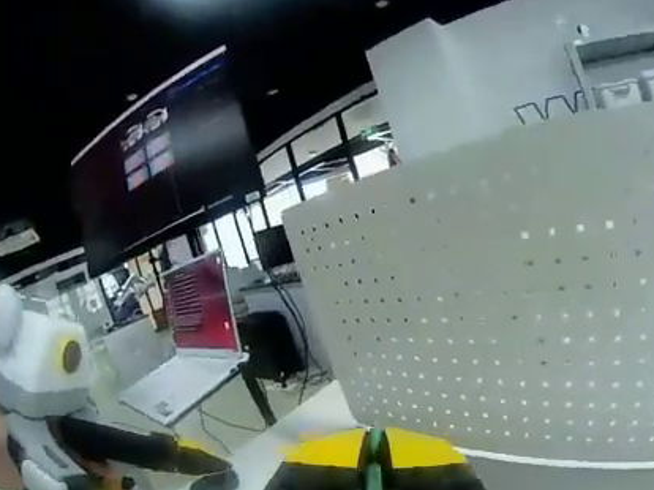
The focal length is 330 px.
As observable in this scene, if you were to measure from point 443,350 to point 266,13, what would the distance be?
2.635 m

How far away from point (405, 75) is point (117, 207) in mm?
2674

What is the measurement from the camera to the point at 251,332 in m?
2.688

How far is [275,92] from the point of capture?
3.425 meters

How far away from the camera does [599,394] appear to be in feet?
0.708

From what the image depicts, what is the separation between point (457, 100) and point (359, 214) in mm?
2544

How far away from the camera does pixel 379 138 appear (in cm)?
391.8

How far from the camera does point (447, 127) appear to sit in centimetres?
252.5

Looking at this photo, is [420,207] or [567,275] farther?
[420,207]

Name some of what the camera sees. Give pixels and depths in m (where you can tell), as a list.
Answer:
- thin green hook (376, 467)
- pegboard (588, 312): 0.217 m
- laptop (184, 359): 0.827 m
- large dark screen (152, 169): 0.678 m

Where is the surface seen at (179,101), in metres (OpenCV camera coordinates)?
(-0.333, -0.318, 0.643)

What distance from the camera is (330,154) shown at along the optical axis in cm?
453.2

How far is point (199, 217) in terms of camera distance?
26.37 inches

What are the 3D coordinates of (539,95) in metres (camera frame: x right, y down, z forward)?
(1.615, -1.234, 2.059)

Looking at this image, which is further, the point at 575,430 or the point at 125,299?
the point at 125,299

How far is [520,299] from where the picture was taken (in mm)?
264

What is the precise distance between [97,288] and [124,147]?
15.413ft

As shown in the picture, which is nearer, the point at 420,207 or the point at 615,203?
the point at 615,203
